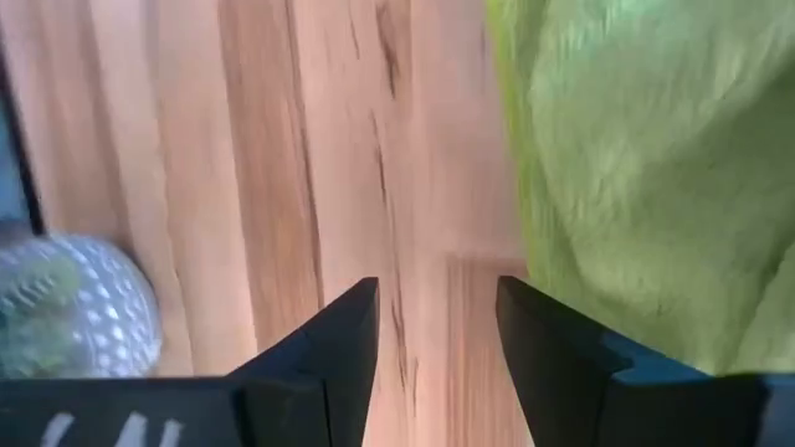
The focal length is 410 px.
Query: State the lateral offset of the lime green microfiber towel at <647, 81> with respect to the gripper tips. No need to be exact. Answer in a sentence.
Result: The lateral move that lines the hand up with the lime green microfiber towel at <647, 81> is 2in to the right.
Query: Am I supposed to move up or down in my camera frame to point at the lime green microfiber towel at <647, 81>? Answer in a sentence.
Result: Judging by the wrist camera, the tool tip reaches alignment with the lime green microfiber towel at <647, 81> by moving up.
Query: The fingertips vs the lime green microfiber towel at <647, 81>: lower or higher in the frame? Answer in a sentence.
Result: The fingertips are lower in the frame.
